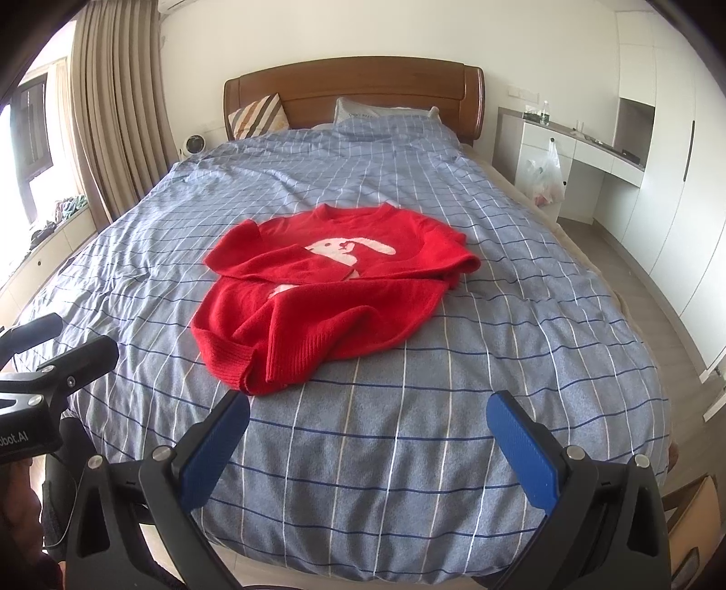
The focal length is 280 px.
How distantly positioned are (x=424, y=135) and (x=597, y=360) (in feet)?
4.442

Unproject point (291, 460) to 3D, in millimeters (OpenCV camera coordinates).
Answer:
(-70, 139, 226)

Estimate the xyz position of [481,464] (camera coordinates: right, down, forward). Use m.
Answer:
(0.106, 0.141, 0.214)

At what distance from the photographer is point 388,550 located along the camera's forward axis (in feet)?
0.639

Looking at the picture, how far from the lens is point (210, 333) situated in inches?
10.91

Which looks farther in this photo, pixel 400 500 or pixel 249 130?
pixel 249 130

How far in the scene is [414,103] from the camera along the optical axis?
138.8 cm

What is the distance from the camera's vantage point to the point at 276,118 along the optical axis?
1455mm

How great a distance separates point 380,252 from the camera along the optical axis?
0.442 m

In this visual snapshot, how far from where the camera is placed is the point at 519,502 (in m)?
0.186

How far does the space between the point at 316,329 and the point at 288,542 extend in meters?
0.229

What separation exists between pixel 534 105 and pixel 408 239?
1.933m

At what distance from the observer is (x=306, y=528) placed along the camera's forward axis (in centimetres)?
20.4

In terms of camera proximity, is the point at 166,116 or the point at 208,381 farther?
the point at 166,116

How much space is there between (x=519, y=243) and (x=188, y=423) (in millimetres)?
572

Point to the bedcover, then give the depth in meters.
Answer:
[499,318], 0.332 meters

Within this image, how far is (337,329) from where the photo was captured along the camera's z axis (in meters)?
0.280

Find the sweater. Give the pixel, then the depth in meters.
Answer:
(327,291), 0.313 meters

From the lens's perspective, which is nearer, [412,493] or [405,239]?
[412,493]
